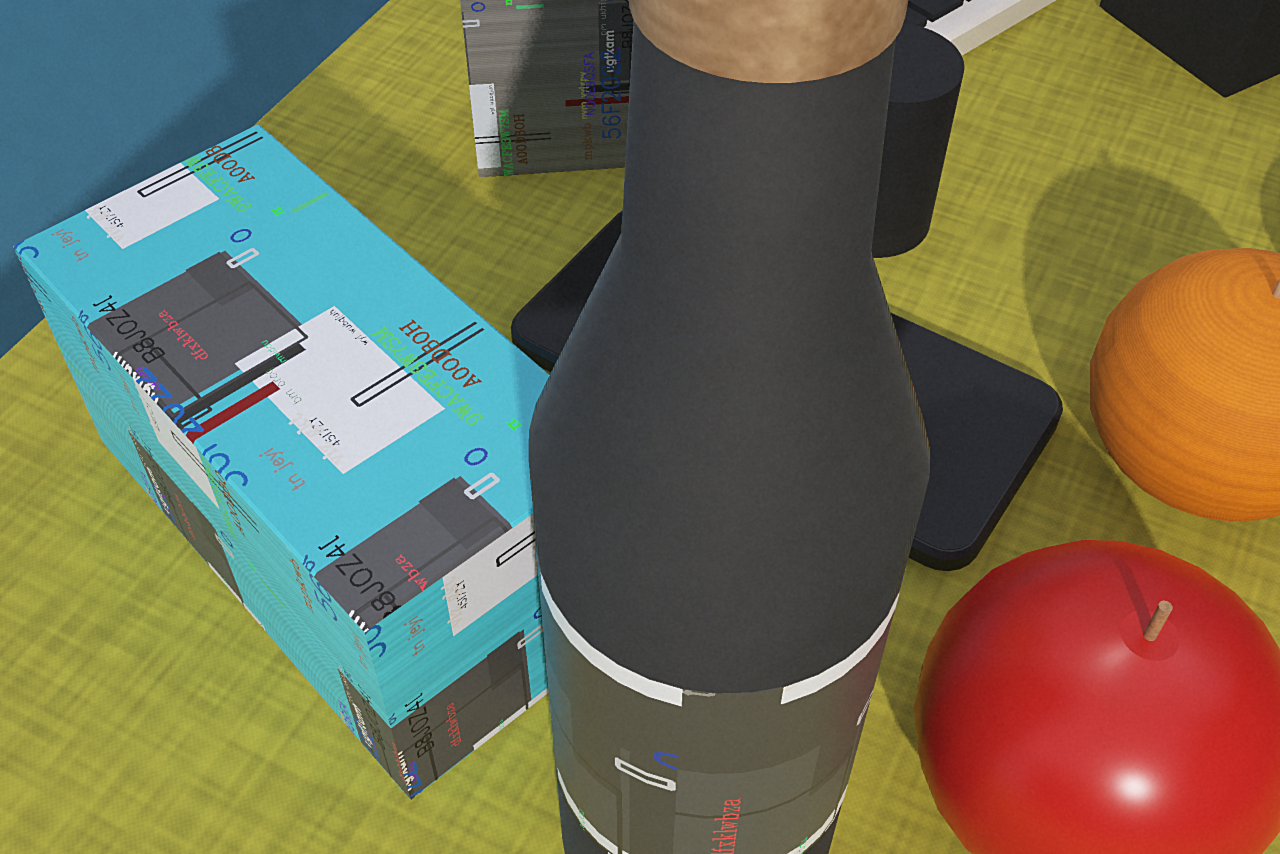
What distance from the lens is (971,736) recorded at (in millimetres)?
275

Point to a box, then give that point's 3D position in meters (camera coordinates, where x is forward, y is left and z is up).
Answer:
(317,437), at (0.294, 0.067, -0.002)

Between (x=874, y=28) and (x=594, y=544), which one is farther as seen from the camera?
(x=594, y=544)

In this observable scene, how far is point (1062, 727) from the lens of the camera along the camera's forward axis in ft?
0.864

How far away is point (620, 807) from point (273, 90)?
0.895 metres

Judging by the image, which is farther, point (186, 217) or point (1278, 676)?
point (186, 217)

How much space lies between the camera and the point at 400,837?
31.6 cm

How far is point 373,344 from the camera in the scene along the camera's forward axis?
31.0 centimetres

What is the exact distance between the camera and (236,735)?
332 millimetres

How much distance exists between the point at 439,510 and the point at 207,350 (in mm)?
69

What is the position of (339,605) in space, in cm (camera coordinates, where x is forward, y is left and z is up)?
(26.9, 5.7, -3.4)

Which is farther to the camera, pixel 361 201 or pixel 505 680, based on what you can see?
pixel 361 201

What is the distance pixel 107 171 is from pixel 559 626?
2.605 feet

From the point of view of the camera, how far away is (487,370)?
0.306 metres

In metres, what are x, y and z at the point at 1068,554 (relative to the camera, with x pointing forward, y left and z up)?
(0.289, -0.087, -0.026)

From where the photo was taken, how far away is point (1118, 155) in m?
0.467

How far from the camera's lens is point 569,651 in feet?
0.738

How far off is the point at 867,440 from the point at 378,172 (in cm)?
30.8
